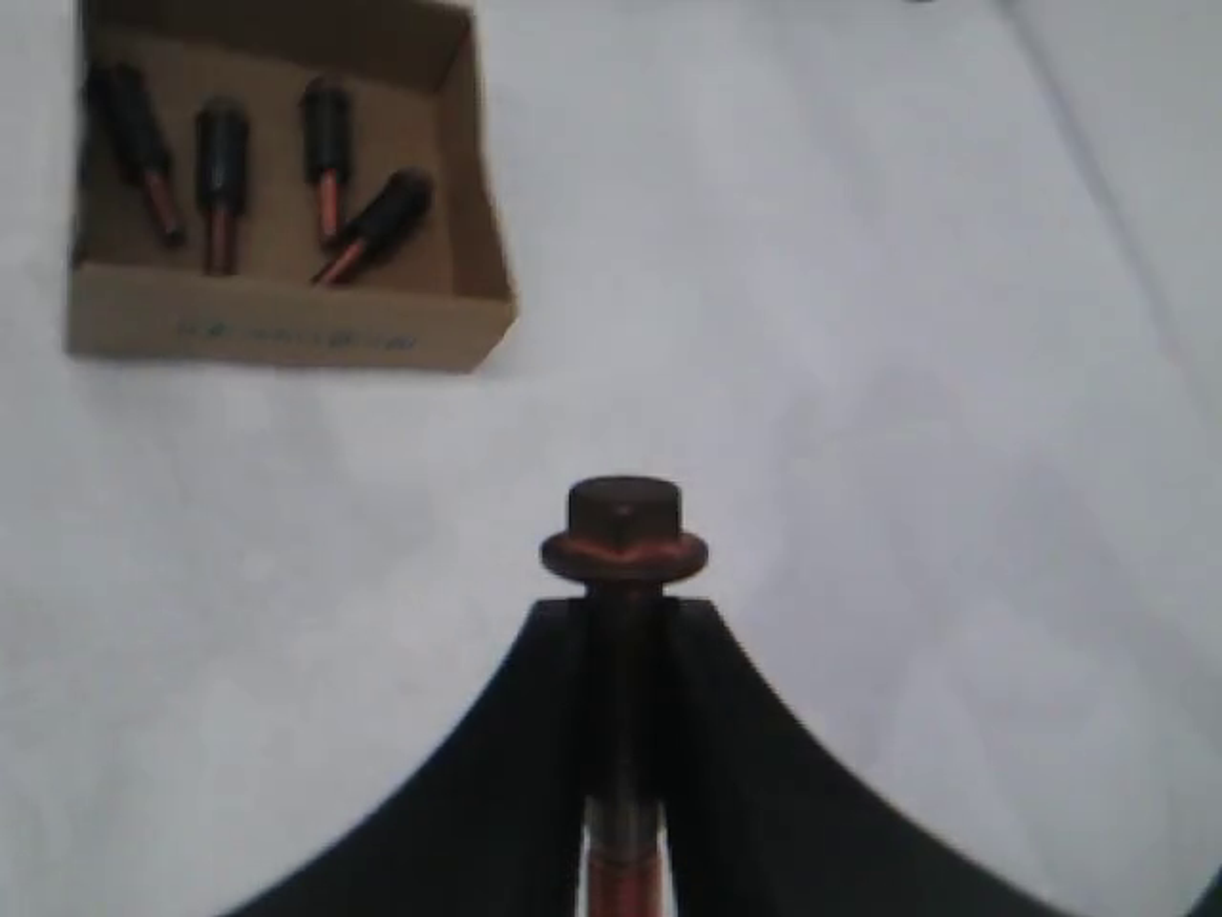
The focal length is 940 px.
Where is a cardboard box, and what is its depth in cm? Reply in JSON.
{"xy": [289, 335], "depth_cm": 35.9}
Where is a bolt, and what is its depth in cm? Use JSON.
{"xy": [623, 547], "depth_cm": 10.6}
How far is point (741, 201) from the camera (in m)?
0.604
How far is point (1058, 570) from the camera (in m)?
0.606
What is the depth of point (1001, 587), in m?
0.569
